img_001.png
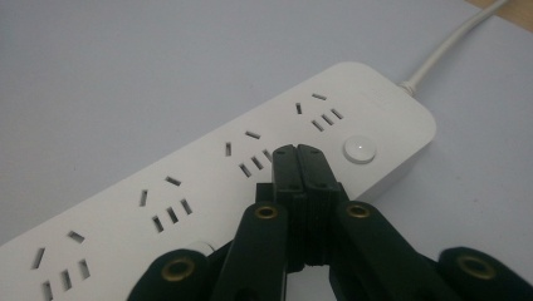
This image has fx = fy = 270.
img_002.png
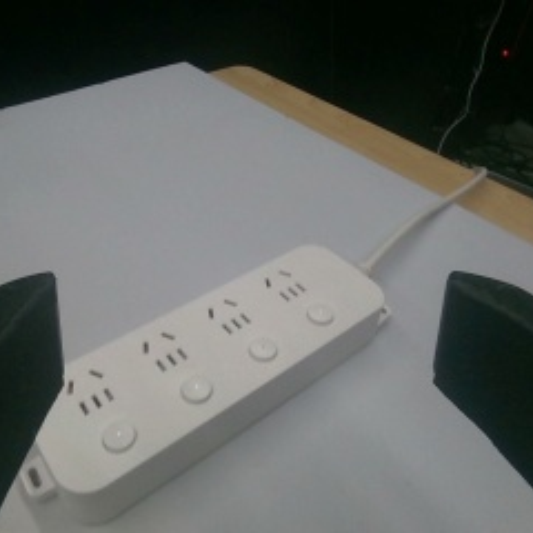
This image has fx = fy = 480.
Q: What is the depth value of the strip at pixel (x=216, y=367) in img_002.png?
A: 0.242 m.
